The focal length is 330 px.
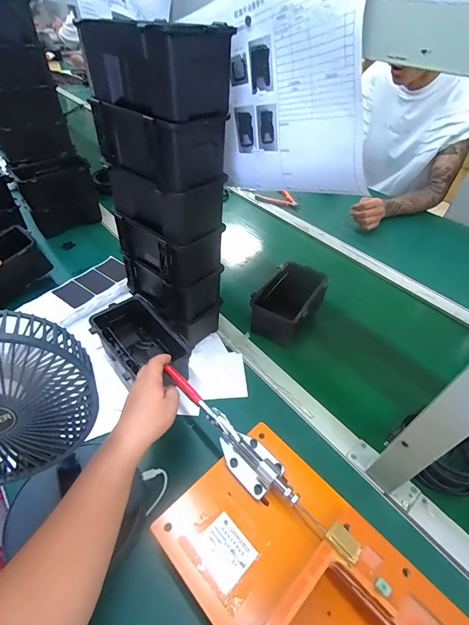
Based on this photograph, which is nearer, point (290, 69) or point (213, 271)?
point (290, 69)

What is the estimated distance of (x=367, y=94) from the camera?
115.3cm

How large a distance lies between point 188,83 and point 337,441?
510mm

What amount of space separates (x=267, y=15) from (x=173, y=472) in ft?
1.830

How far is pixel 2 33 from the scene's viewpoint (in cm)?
69.1

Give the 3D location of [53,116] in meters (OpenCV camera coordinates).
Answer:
(-0.455, -0.492, 0.817)

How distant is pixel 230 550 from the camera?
34.1 centimetres

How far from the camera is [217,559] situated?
1.102ft

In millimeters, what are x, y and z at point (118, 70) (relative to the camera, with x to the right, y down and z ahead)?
(-135, -282, 378)

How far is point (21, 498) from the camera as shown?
408 millimetres

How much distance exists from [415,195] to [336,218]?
26.1 cm

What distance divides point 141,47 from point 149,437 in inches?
16.18

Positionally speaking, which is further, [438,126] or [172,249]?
[438,126]

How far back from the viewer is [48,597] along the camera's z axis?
293mm

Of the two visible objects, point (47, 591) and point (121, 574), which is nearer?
point (47, 591)

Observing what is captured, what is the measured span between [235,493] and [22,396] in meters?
0.249

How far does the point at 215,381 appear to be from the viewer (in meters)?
0.567

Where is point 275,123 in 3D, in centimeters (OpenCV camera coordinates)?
(4.7, -21.8, 37.5)

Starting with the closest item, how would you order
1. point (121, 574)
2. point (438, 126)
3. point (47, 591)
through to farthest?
point (47, 591)
point (121, 574)
point (438, 126)

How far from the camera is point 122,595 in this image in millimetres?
382

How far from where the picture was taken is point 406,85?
97.6 centimetres

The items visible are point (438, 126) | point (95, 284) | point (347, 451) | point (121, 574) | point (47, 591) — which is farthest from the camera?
point (438, 126)

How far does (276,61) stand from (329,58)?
0.245 ft
